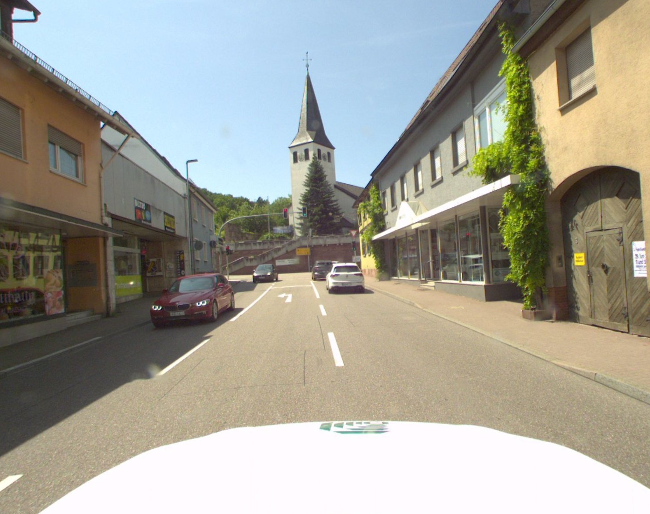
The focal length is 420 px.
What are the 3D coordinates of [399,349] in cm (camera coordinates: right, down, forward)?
(130, 158, 724)

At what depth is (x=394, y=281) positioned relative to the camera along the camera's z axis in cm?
2439

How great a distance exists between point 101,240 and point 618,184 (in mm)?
14959

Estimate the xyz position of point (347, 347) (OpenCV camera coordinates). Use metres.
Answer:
(0.43, 1.60, 7.54)

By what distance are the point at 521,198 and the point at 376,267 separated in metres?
22.5

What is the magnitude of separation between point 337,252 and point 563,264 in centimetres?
5554

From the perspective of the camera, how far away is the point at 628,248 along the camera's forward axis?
7069 mm

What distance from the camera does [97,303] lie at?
48.1 ft

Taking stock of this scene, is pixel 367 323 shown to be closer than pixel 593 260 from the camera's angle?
No

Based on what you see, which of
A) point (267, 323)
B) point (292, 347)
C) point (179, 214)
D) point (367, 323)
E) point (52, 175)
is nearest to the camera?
point (292, 347)

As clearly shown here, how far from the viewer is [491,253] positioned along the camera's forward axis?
13.1 meters

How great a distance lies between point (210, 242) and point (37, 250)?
2218cm

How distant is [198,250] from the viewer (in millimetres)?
27016

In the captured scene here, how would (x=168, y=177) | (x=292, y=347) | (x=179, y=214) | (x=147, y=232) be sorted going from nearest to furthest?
(x=292, y=347)
(x=147, y=232)
(x=179, y=214)
(x=168, y=177)

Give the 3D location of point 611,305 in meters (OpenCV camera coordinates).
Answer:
(5.32, 0.88, 7.55)

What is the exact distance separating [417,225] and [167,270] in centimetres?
1603

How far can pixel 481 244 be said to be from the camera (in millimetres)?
13222

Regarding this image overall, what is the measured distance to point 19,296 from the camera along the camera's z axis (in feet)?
35.7

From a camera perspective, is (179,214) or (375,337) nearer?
(375,337)

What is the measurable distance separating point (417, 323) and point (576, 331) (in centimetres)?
352

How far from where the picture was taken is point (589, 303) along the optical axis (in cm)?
825

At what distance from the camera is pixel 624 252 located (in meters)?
7.18
